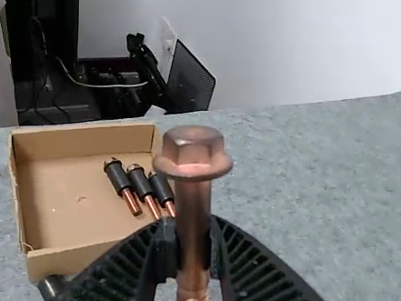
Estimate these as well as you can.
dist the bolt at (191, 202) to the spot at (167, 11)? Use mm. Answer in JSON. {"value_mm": 1545}
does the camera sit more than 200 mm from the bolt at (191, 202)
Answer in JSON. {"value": false}
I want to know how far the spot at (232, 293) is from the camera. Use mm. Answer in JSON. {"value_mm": 97}
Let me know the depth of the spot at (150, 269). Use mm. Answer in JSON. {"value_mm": 112}
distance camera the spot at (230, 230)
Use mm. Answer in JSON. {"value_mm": 123}
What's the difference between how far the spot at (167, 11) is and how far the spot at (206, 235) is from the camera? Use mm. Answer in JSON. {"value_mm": 1437}
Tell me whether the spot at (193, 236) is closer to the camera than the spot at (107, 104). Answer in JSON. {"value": true}
